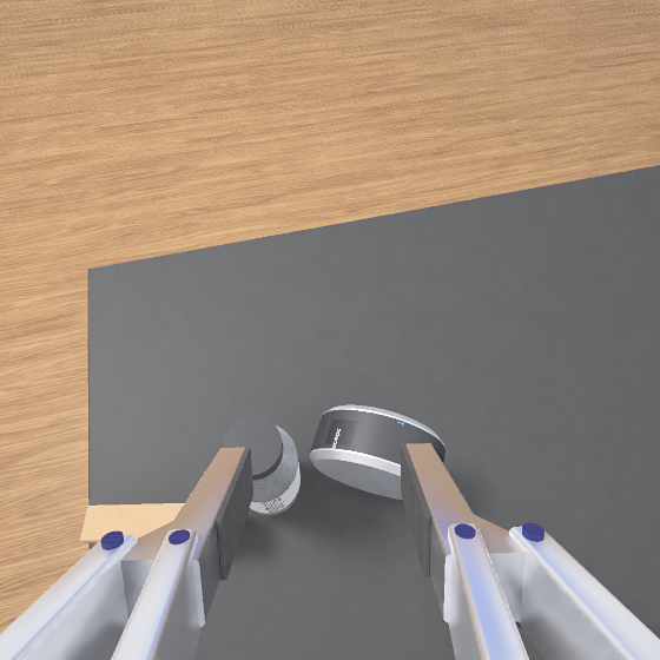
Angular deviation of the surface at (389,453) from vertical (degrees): 85
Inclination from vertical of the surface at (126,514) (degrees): 90
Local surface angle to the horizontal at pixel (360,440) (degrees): 20
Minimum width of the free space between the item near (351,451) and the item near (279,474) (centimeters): 0.8
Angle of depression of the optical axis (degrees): 61
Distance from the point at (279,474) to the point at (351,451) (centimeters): 4.3
